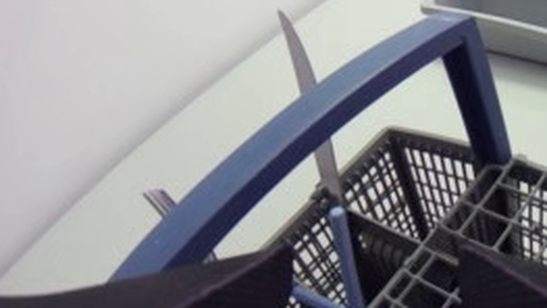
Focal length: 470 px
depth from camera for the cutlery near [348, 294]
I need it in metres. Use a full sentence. The depth of the cutlery near [348, 294] is 0.142 m.
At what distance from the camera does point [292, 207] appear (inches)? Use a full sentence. Point [292, 207] appears at a camera distance of 17.5 in.
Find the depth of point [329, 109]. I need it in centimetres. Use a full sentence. In camera coordinates, point [329, 109] has a depth of 13.9 cm.
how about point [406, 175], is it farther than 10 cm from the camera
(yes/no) yes
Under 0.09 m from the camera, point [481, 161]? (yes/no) no
